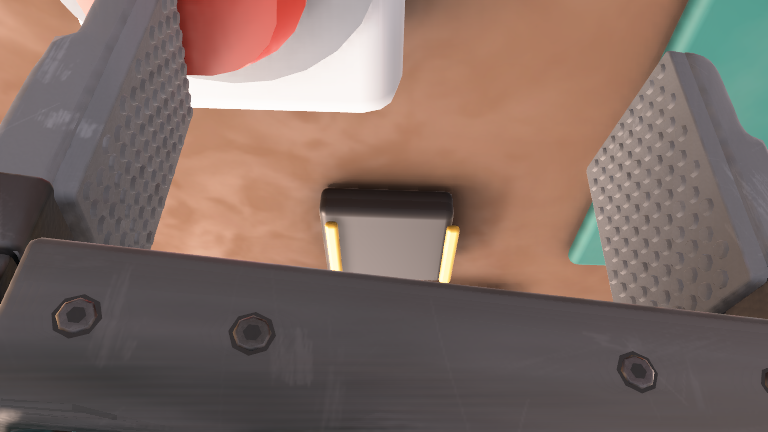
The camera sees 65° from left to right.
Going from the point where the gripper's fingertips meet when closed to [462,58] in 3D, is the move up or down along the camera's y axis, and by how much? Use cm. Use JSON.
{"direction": "up", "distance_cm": 2.9}

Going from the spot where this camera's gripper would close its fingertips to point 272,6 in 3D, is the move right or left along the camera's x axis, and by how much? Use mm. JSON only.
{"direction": "left", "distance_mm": 28}

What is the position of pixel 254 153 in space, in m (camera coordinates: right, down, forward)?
(-0.057, -0.028, 0.264)

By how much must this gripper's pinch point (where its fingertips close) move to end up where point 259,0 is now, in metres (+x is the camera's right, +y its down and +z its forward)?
(-0.030, -0.014, -0.012)

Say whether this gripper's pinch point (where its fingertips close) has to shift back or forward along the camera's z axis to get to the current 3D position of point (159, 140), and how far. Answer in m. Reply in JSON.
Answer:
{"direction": "back", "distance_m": 0.017}

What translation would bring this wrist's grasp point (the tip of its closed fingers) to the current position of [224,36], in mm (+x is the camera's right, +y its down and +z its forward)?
(-39, -9, -5)

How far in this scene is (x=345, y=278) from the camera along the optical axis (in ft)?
0.226

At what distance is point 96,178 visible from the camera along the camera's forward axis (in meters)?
0.084

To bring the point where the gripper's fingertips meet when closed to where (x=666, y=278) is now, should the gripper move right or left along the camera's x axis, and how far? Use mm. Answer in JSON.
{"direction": "right", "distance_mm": 45}

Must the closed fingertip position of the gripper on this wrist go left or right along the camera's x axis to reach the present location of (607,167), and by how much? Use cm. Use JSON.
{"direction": "right", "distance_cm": 4.5}

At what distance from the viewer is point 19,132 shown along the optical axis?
0.081 m

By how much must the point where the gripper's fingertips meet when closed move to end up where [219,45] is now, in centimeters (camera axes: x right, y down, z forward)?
(-4.0, -0.7, -0.3)

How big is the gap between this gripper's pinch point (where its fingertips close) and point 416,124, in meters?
0.118

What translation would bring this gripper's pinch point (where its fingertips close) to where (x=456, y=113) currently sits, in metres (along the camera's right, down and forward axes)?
(0.023, -0.013, 0.111)

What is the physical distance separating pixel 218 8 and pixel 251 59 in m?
0.013

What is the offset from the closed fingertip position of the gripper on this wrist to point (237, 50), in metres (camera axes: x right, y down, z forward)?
(-0.037, -0.007, -0.002)

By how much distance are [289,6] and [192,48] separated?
0.023 m

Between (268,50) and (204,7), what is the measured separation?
1.6cm

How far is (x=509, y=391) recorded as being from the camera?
0.064m

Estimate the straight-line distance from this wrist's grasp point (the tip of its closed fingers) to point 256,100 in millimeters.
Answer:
65
